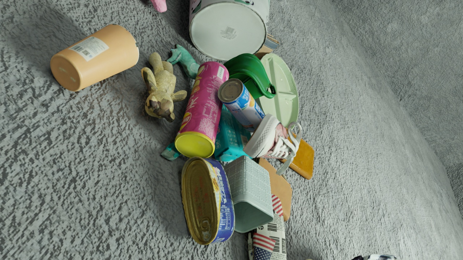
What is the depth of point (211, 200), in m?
0.544
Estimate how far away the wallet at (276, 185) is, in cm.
76.5
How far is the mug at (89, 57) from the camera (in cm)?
52.5
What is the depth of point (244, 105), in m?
0.643
